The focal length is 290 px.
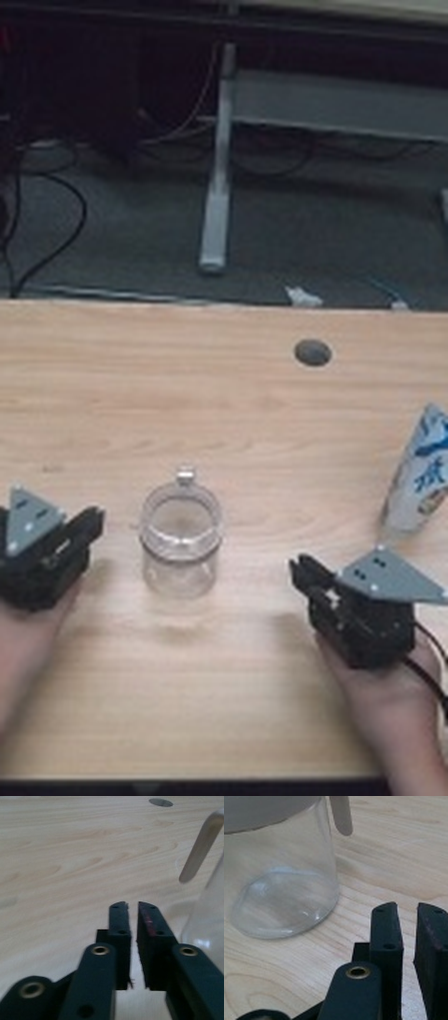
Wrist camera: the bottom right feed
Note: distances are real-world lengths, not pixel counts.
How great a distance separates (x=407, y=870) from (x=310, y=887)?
0.290 feet

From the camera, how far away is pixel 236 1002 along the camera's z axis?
0.161 meters

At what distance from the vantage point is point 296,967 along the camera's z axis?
17.2 cm

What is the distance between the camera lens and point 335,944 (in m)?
0.180

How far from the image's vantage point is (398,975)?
0.242 feet

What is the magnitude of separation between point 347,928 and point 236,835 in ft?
0.271

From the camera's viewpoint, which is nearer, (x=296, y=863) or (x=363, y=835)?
(x=296, y=863)

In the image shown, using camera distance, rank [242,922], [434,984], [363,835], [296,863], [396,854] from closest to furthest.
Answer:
[434,984]
[296,863]
[242,922]
[396,854]
[363,835]

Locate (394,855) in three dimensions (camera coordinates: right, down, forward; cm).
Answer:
(4.9, -4.4, 24.0)

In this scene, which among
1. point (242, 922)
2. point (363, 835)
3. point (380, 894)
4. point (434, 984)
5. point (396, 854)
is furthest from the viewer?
point (363, 835)

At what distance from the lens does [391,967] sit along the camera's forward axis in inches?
2.89

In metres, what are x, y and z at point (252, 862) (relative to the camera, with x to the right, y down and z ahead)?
(-0.041, -0.023, 0.154)

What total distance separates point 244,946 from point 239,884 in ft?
0.149

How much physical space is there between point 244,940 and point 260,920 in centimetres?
2.3

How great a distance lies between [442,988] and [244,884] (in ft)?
0.401

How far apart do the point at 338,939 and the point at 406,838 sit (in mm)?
128

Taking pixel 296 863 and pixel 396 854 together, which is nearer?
pixel 296 863

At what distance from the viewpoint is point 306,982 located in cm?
16.4

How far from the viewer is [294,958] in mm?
177

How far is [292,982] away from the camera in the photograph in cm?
16.5

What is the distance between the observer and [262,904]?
0.561ft

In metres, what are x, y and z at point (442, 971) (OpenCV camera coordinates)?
(0.027, 0.016, 0.070)

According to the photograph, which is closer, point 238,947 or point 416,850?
point 238,947
